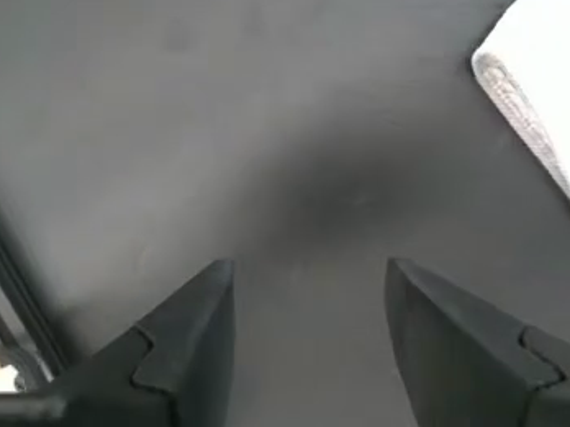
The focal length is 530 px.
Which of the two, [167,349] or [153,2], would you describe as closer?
[167,349]

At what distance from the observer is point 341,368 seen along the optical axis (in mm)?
235

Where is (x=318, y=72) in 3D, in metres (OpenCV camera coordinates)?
(0.014, -0.058, 0.219)

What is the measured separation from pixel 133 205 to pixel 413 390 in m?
0.168

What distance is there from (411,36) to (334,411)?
164 mm

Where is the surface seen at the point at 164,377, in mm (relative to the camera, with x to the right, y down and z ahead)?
(-14, 19, 61)

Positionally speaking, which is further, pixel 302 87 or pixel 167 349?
pixel 302 87

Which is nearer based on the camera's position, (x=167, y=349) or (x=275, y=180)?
(x=167, y=349)

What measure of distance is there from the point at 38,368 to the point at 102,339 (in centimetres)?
2.9

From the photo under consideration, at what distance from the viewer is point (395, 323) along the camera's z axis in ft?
0.329

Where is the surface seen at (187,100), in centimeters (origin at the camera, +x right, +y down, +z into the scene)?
(-4.2, -4.8, 22.4)

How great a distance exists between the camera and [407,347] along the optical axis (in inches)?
3.75

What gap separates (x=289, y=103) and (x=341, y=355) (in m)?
0.111

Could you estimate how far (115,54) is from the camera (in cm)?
22.3

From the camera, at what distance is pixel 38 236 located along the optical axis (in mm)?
236

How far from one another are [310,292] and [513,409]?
0.169 meters

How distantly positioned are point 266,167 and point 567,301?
0.137 m

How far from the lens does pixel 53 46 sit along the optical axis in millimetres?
224

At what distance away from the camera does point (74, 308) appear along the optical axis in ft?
0.787

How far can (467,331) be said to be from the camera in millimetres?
75

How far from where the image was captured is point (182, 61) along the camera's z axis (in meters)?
0.222
